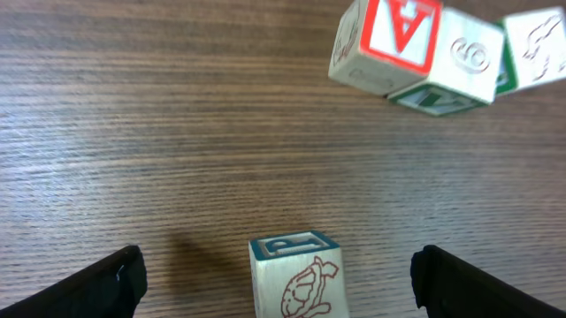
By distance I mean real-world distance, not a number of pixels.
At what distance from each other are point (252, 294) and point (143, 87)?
9.6 centimetres

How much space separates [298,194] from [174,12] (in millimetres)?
92

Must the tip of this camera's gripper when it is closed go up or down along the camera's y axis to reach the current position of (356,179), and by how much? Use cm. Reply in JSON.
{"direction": "up", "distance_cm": 2.4}

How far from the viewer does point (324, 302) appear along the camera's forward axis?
9.4 cm

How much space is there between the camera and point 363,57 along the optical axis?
0.344 ft

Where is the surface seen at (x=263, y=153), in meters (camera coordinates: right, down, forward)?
(-0.008, -0.003, 0.123)

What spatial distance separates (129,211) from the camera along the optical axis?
111 millimetres

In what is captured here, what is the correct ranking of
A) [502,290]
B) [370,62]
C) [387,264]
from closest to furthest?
[502,290]
[370,62]
[387,264]

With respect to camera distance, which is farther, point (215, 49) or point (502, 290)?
point (215, 49)

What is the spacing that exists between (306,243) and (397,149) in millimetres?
65

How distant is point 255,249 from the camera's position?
0.104 meters

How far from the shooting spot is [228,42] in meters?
0.122

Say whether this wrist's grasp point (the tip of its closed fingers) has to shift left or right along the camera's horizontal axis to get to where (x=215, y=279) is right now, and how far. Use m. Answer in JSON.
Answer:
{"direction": "left", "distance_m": 0.027}

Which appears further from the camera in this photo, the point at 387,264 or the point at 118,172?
the point at 387,264

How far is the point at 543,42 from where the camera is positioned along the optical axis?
11.8cm

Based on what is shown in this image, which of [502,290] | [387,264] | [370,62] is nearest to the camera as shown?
[502,290]

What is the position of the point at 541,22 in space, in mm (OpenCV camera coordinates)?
(106, -57, 118)

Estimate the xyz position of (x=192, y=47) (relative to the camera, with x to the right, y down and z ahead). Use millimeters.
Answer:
(-38, -47, 119)

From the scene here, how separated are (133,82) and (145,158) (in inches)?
1.21

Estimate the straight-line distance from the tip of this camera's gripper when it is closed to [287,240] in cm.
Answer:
1.7

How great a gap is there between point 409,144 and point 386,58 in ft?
0.164

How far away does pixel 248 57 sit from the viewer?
123 mm

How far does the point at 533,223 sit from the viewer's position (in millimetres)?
150

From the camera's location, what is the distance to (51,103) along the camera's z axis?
108mm

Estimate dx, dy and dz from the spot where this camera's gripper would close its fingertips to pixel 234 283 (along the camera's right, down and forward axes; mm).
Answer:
(-19, 18, 23)

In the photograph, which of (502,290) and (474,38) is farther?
(474,38)

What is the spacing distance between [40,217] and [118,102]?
51 millimetres
